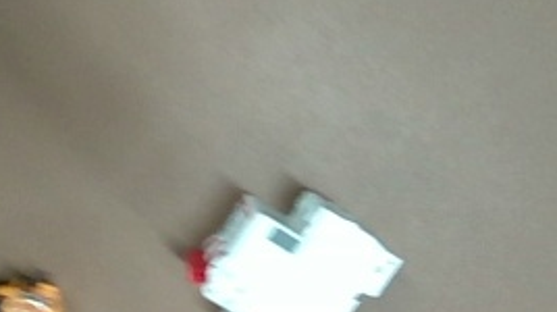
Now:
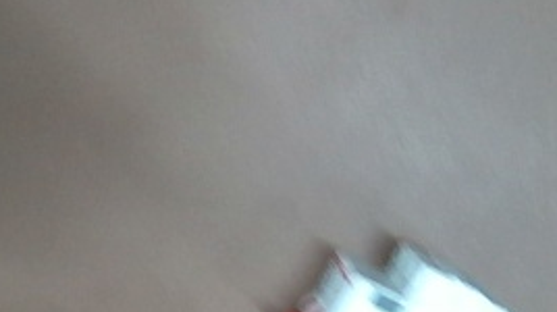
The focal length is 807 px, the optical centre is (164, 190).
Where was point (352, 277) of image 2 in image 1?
[253, 213]
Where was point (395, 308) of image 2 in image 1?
[292, 244]
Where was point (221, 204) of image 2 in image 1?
[135, 136]
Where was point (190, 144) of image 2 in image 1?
[109, 74]
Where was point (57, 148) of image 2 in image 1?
out of view
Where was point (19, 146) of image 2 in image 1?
out of view
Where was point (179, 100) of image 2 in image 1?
[102, 30]
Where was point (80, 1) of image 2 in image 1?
out of view
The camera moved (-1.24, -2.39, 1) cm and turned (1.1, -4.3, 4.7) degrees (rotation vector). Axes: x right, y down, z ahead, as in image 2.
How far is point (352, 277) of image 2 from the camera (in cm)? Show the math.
Same point in image 1: (253, 213)
Lens distortion: small
With the camera's turn undone = (253, 213) rotated by (-1.1, 4.3, -4.7) degrees = (317, 219)
Disparity in y = 219 - 277 = -58 px
Pixels from centre = 219 - 190 = 29 px
Depth = (focal length * move down - pixels from centre * move ahead) / disparity = (807 * (-2.39) - 29 * 1) / (-58) = (-1928.73 - 29) / (-58) = -1957.73 / (-58) = 33.8 cm
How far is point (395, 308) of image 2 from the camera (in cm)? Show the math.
Same point in image 1: (292, 244)
Lens distortion: small
With the camera's turn undone = (292, 244) rotated by (-1.1, 4.3, -4.7) degrees = (360, 247)
Disparity in y = 247 - 308 = -61 px
Pixels from centre = 247 - 190 = 57 px
Depth = (focal length * move down - pixels from centre * move ahead) / disparity = (807 * (-2.39) - 57 * 1) / (-61) = (-1928.73 - 57) / (-61) = -1985.73 / (-61) = 32.6 cm
